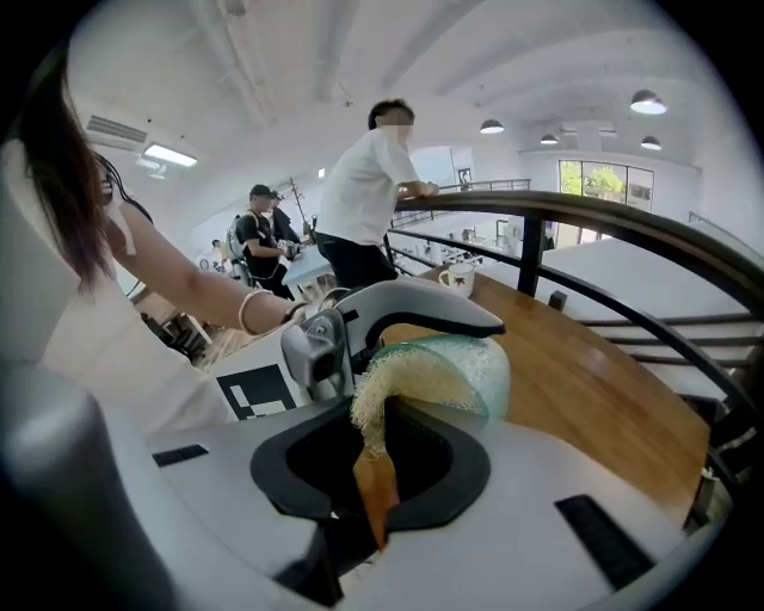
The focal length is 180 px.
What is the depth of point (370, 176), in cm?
75.0
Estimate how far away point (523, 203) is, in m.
0.399
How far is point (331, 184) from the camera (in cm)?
81.2
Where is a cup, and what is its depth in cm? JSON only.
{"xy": [460, 275], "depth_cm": 48.5}
